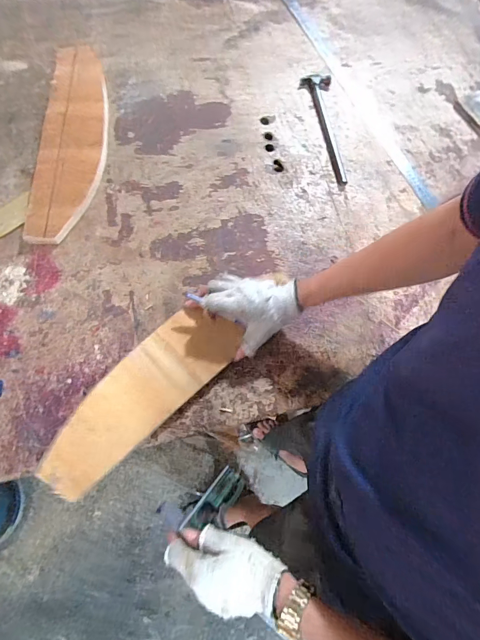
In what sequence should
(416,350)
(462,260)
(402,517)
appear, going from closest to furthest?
(402,517), (416,350), (462,260)

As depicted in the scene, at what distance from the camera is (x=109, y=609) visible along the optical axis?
1.037 m

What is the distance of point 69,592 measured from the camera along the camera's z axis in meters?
1.040

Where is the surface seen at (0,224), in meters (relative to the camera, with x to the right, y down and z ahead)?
(-0.432, -0.173, 0.633)

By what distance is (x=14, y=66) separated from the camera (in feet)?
2.519

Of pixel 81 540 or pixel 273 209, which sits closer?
pixel 273 209

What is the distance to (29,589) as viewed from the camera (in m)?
1.024

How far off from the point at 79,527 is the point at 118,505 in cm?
12.5

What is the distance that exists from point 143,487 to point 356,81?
4.260 ft

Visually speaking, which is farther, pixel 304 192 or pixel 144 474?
pixel 144 474

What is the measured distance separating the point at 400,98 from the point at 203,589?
3.242 ft

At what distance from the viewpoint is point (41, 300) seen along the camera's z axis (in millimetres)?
600

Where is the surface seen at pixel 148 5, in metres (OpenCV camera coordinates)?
(-0.222, -0.760, 0.846)

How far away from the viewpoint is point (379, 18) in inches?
33.84

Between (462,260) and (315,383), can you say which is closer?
(462,260)

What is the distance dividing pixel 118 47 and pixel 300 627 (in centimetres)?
110.4

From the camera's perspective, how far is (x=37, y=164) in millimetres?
660

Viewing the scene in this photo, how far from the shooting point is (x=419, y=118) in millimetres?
779

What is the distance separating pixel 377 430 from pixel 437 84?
33.93 inches

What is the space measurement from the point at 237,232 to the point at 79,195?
0.989 ft

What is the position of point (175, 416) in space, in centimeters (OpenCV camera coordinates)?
(-10.3, 15.3, 55.6)

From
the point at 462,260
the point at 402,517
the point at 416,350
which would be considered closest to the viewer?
the point at 402,517

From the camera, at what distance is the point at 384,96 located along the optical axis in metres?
0.794
